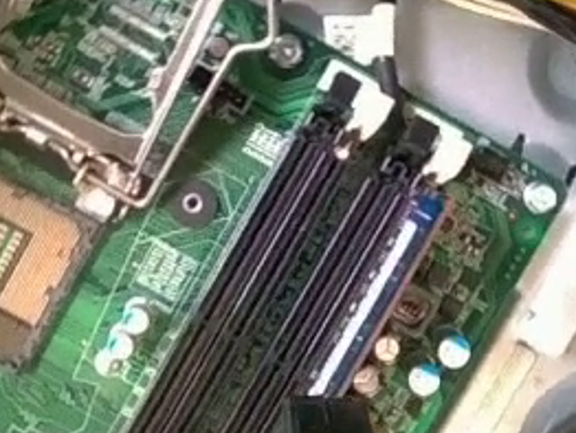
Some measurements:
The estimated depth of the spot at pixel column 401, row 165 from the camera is 20.0 cm.
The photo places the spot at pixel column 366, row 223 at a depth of 20.9 cm.
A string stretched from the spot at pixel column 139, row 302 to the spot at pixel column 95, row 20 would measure 6.9 cm.
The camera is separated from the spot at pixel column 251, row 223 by 20.8 cm.
